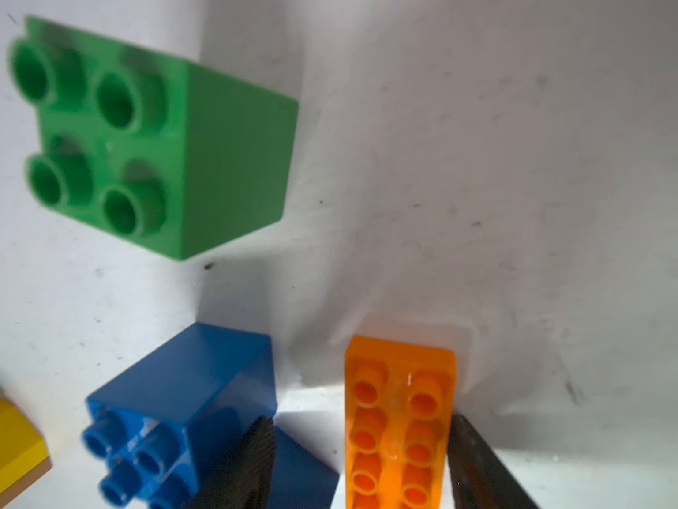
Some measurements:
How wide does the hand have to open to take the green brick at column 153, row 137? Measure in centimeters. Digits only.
3.0
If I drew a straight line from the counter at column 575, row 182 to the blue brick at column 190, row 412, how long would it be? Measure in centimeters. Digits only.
10.5
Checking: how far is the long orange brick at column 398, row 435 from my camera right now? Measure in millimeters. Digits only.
85
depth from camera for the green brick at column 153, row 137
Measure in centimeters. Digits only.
4.8
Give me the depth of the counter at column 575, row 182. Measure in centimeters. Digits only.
6.9
